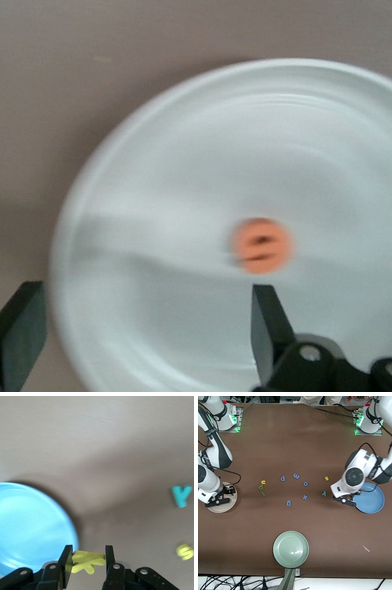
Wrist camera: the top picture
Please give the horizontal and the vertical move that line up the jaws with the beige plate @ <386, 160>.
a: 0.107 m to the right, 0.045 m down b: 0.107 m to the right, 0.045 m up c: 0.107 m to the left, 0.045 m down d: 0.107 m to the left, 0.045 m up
b
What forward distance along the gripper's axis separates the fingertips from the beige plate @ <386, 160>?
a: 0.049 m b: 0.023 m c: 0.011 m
a
